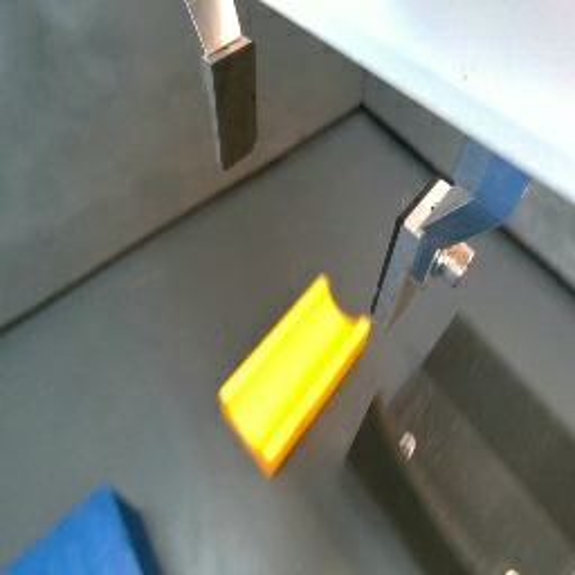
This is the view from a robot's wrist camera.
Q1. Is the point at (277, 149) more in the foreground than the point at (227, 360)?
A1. no

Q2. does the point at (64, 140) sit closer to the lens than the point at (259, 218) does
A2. yes

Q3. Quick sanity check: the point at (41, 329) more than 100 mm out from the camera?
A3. yes

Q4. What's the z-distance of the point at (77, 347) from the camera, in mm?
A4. 265

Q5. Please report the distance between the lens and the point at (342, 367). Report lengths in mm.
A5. 239

